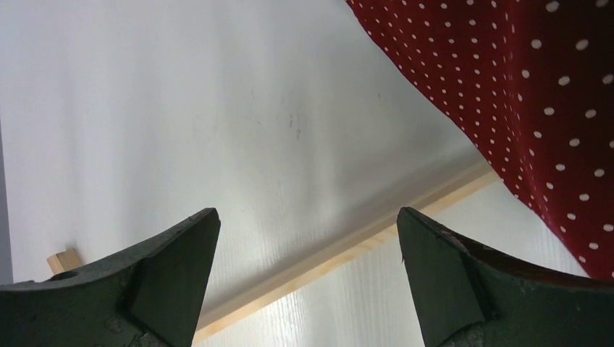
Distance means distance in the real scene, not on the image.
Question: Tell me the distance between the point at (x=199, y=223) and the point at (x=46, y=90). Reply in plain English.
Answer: The direct distance between the point at (x=199, y=223) and the point at (x=46, y=90) works out to 348 mm.

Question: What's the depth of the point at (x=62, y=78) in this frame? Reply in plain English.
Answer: The depth at the point at (x=62, y=78) is 338 mm.

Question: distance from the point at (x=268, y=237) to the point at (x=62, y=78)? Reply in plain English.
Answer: As the crow flies, the point at (x=268, y=237) to the point at (x=62, y=78) is 285 mm.

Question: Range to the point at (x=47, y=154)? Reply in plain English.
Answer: From the lens, the point at (x=47, y=154) is about 339 mm away.

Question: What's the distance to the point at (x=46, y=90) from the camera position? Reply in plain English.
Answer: The camera sees the point at (x=46, y=90) at a depth of 340 mm.

